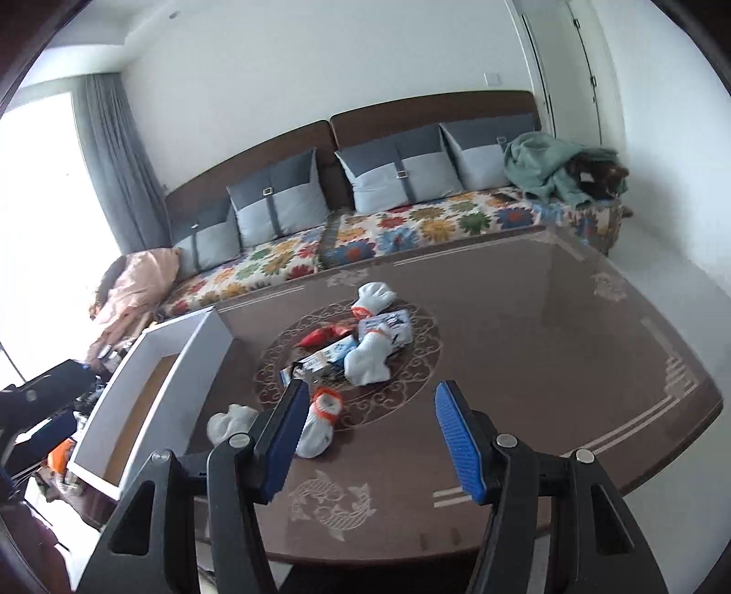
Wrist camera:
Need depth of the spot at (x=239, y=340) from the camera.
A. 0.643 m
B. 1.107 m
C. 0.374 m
A. 0.643 m

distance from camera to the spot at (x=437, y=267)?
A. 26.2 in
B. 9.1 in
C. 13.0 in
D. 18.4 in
A. 26.2 in

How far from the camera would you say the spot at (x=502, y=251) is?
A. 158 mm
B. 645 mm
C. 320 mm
B. 645 mm

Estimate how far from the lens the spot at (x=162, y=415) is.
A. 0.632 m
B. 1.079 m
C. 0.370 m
C. 0.370 m

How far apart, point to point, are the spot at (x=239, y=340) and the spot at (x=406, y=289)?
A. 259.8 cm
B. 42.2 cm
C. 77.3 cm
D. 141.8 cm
B. 42.2 cm

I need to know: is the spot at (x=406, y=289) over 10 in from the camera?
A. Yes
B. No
A. Yes

